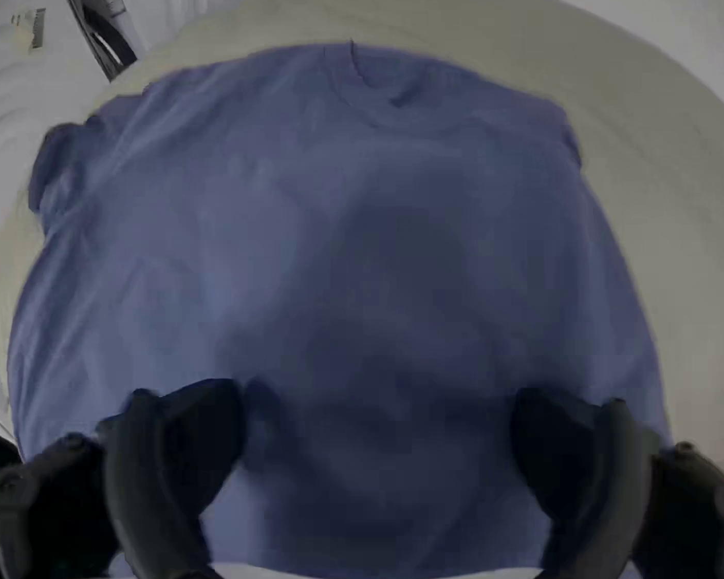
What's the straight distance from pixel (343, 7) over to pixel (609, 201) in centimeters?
36.0
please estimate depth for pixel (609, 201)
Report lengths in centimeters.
11.8
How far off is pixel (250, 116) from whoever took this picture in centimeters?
15.6
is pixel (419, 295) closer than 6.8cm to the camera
No.
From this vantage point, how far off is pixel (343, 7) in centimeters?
24.1
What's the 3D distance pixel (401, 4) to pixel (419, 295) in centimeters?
37.5
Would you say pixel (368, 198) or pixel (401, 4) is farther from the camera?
pixel (401, 4)
